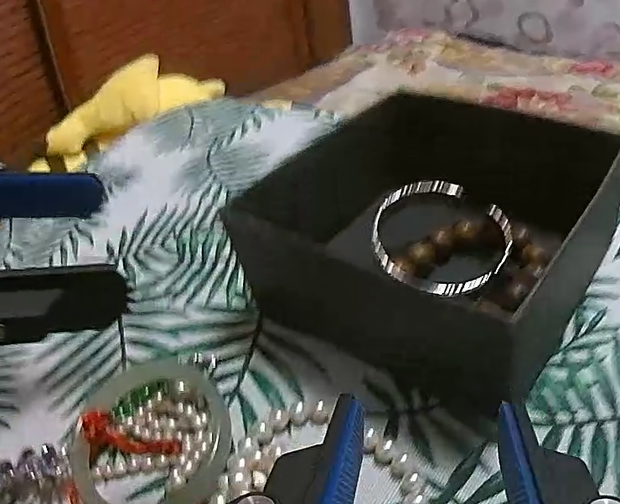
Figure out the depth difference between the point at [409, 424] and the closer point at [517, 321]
Estimated 1.8 inches.
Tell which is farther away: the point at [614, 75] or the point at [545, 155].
The point at [614, 75], I'd say.
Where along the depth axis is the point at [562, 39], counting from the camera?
69.4 inches.
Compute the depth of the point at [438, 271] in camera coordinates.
Roughly 8.8 inches from the viewpoint.
